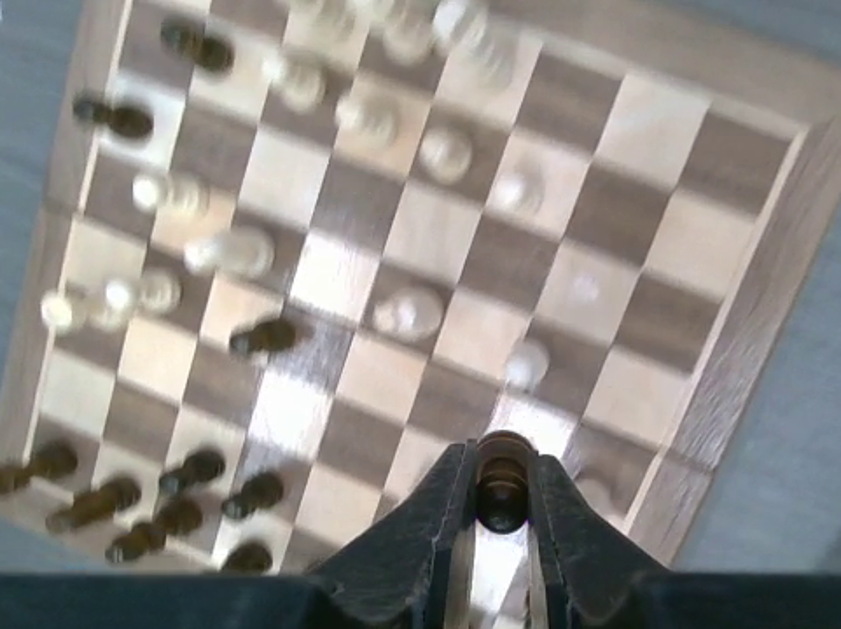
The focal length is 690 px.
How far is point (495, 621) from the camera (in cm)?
27.5
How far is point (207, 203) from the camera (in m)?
0.26
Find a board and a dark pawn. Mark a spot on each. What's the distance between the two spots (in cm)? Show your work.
Board: at (691, 144), depth ≈ 23.4 cm
Dark pawn: at (53, 462), depth ≈ 28.3 cm
Difference in the image plane ≈ 27.8 cm
Depth difference = 28.3 − 23.4 = 4.9 cm
Distance = √(difference in the image plane² + depth difference²) = √(27.8² + 4.9²) = 28.2 cm
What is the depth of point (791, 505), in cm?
27.5
